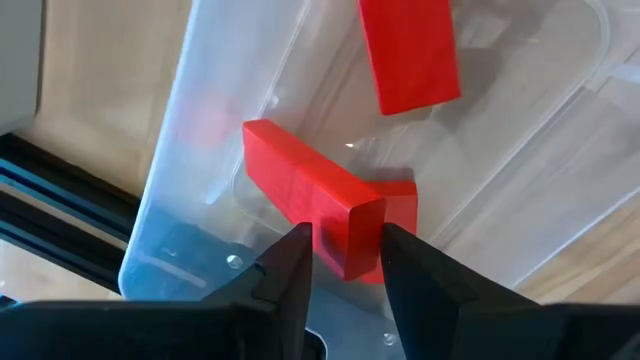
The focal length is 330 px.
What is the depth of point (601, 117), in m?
0.139
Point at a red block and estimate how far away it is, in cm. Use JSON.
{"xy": [407, 25], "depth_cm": 10.9}
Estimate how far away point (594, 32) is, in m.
0.126
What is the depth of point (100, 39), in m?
0.158
